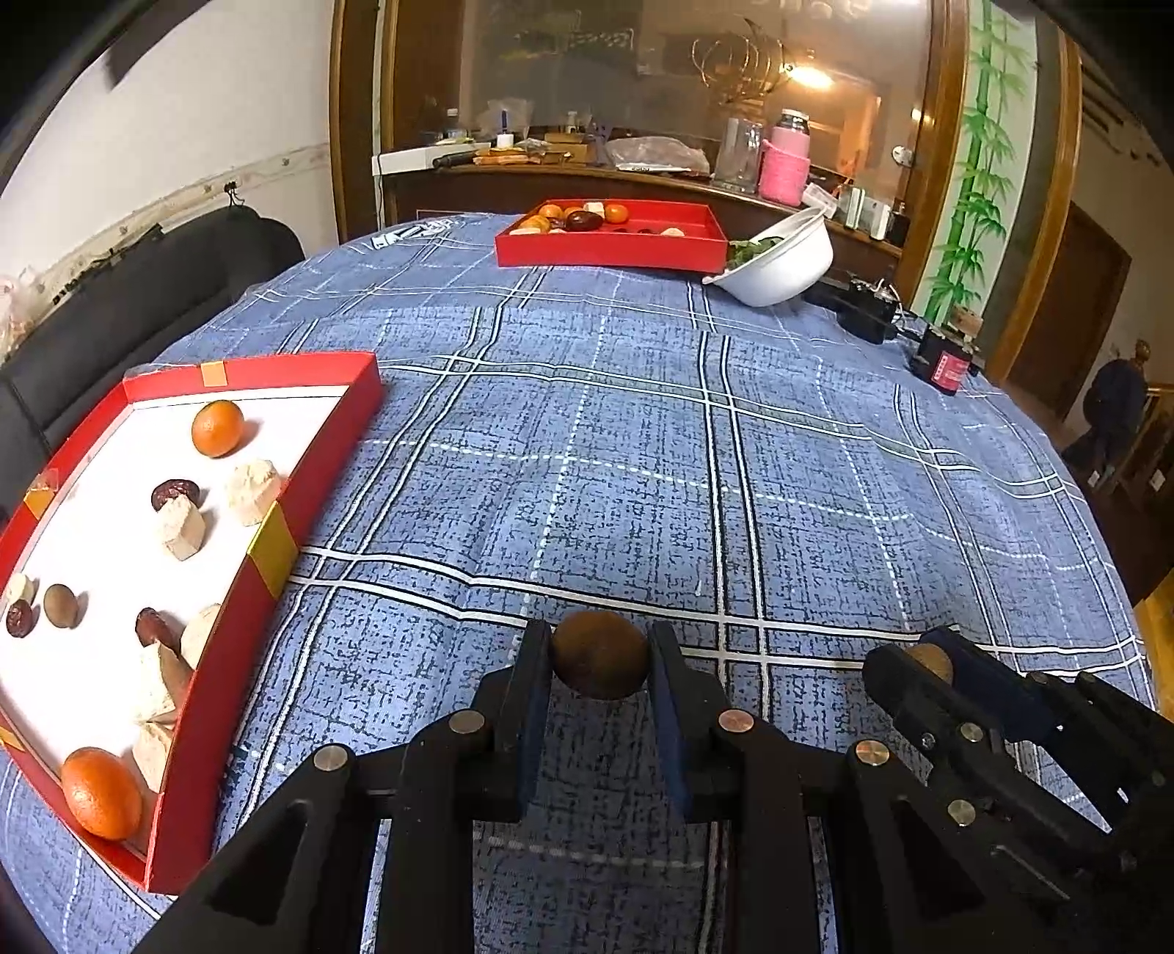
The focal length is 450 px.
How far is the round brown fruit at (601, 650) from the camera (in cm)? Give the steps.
True size ~ 2.3 cm
Edge pixels: (601, 611), (601, 700)
Size in pixels = 700 - 611 = 89 px
Distance from the camera = focal length * true size / size in pixels = 450 * 2.3 / 89 = 11.6 cm
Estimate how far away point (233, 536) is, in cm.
15.3
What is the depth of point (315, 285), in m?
0.374
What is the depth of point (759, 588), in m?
0.165
